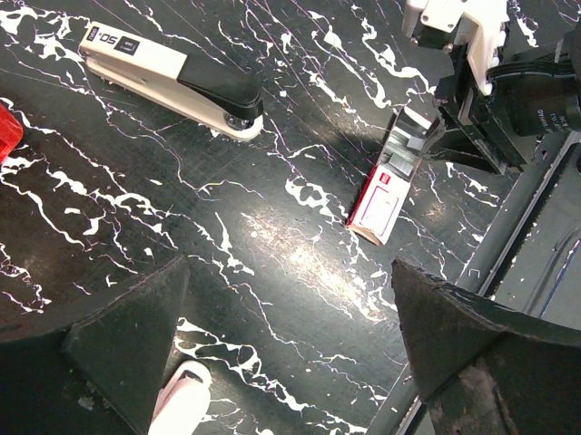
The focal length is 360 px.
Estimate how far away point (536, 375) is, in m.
0.062
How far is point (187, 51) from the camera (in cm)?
31.8
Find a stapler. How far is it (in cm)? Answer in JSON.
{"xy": [214, 94], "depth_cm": 26.4}
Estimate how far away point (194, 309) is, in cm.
30.2
